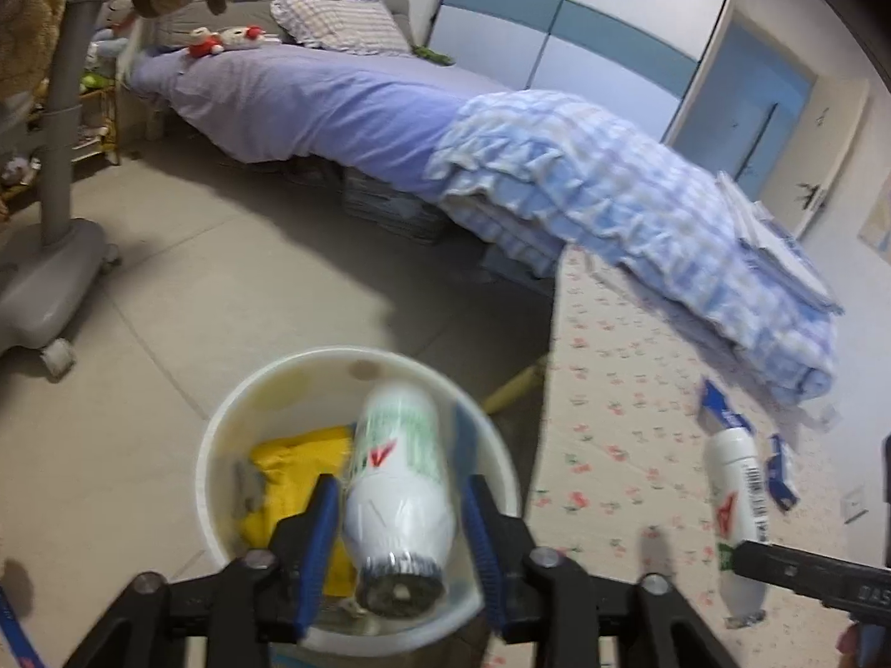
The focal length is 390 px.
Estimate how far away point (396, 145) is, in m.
0.57
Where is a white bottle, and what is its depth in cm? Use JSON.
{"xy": [397, 509], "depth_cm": 10.3}
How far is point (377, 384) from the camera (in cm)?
26.6
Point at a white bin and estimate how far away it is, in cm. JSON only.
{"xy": [310, 390], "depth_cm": 25.6}
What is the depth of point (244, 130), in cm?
73.3
